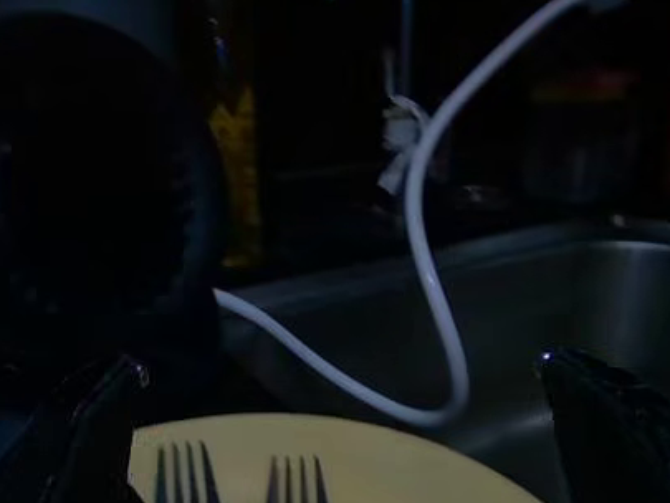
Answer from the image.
The estimated depth of the spot at [425, 482] from the camera is 23.5cm.
The estimated depth of the spot at [646, 217] from the camera is 71.1cm.
The estimated depth of the spot at [591, 166] from the camera is 73.9cm.
The estimated depth of the spot at [639, 392] from the camera is 9.1cm.
The estimated depth of the spot at [647, 455] from the camera is 8.0cm.
